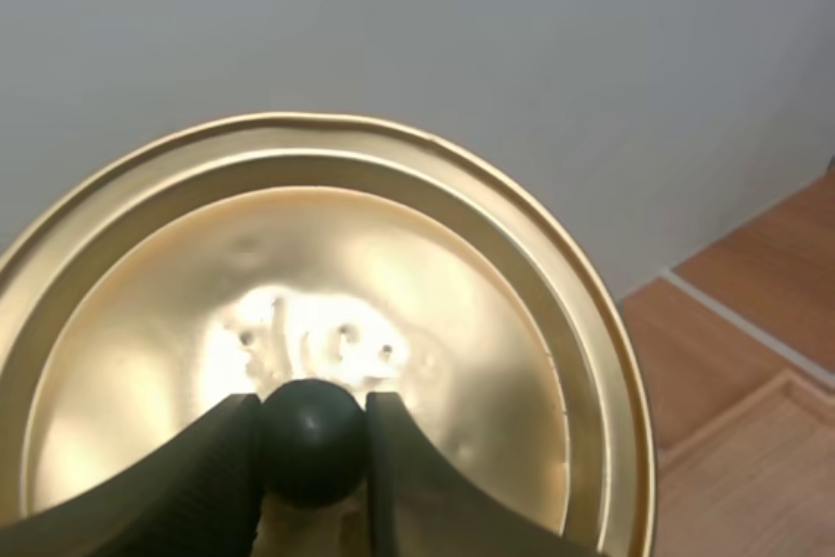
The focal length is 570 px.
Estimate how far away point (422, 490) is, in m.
0.077
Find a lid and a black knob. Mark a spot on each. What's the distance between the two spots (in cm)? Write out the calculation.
Lid: pixel (252, 253), depth: about 14.7 cm
Black knob: pixel (313, 435), depth: about 11.2 cm
Gap across the image: about 4.2 cm
Depth gap = 14.7 - 11.2 = 3.5 cm
Distance = sqrt(gap across the image^2 + depth gap^2) = sqrt(4.2^2 + 3.5^2) = 5.5 cm
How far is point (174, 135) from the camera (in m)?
0.144
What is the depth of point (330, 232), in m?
0.151
